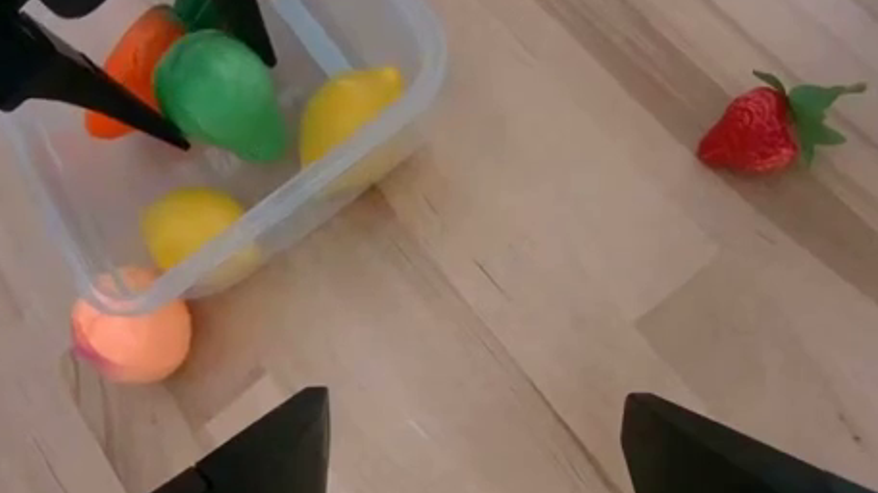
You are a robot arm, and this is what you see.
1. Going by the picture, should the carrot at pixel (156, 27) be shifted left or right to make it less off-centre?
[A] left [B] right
B
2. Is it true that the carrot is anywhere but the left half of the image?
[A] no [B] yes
A
